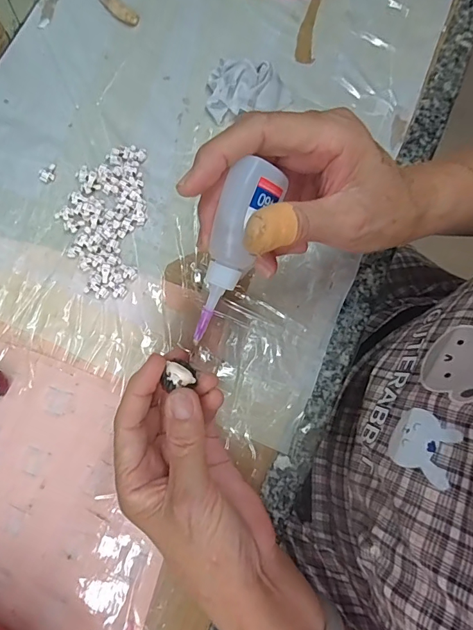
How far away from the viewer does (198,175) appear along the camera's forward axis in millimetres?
182

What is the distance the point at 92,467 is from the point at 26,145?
27.1 centimetres

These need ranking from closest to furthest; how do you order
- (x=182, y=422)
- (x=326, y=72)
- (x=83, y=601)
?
1. (x=182, y=422)
2. (x=83, y=601)
3. (x=326, y=72)

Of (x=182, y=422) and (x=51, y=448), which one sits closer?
(x=182, y=422)

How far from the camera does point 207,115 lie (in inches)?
13.82

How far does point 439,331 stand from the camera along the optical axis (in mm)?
261

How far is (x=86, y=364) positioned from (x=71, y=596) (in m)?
0.16

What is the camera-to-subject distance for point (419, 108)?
392 mm

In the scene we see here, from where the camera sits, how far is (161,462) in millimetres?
232

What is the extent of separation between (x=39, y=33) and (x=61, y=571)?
454mm

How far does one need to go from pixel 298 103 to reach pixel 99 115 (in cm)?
17.4

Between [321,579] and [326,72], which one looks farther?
[326,72]

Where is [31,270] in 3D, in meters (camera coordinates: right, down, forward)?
(-0.165, -0.035, 0.309)

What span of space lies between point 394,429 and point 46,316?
9.90 inches

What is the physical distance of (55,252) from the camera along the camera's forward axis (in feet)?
1.04

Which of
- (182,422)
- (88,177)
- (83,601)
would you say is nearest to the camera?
(182,422)

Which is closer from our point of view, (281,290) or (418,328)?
(418,328)

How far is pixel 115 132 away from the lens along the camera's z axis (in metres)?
0.35

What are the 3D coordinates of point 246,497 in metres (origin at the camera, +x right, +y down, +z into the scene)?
(0.004, 0.107, 0.241)

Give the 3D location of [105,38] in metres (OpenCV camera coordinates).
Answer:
(-0.122, -0.254, 0.364)

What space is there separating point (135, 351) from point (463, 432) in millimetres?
208

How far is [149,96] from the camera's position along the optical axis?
14.08 inches

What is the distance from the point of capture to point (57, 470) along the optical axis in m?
0.28
